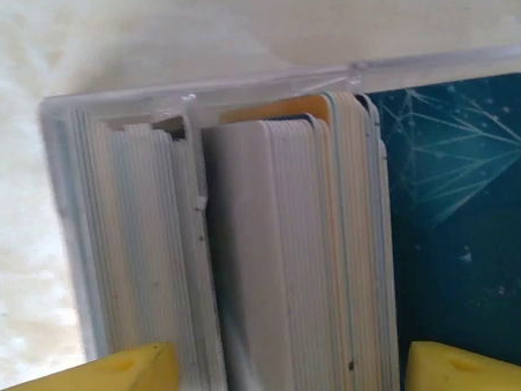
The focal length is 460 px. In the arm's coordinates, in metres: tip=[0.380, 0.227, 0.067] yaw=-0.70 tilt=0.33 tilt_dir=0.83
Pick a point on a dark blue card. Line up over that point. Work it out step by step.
Dark blue card: pixel (462, 211)
Where the gripper would land: (292, 364)
Error right in the picture: about 0.030 m
Error up in the picture: about 0.033 m
Picture right, in the arm's axes = (cos(yaw), sin(yaw)) = (cos(-0.70), sin(-0.70)) = (0.765, -0.644)
Picture up, in the arm's axes = (-sin(yaw), cos(yaw)) = (0.644, 0.765)
Move = error right * picture right + error up * picture up = 0.030 * (0.765, -0.644) + 0.033 * (0.644, 0.765) = (0.044, 0.006) m
New position = tip + move = (0.380, 0.227) + (0.044, 0.006) = (0.424, 0.233) m
Length of the move = sqrt(0.044^2 + 0.006^2) = 0.044 m
Lined up to begin with (within 0.02 m)? 0.044 >= 0.02, so no
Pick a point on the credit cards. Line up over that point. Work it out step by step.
Credit cards: pixel (301, 257)
Where the gripper would land: (292, 364)
Error right in the picture: about 0.002 m
Error up in the picture: about 0.026 m
Picture right, in the arm's axes = (cos(yaw), sin(yaw)) = (cos(-0.70), sin(-0.70)) = (0.765, -0.644)
Picture up, in the arm's axes = (-sin(yaw), cos(yaw)) = (0.644, 0.765)
Move = error right * picture right + error up * picture up = 0.002 * (0.765, -0.644) + 0.026 * (0.644, 0.765) = (0.018, 0.019) m
New position = tip + move = (0.380, 0.227) + (0.018, 0.019) = (0.398, 0.246) m
Length of the move = sqrt(0.018^2 + 0.019^2) = 0.026 m
Lined up to begin with (within 0.02 m)? 0.026 >= 0.02, so no
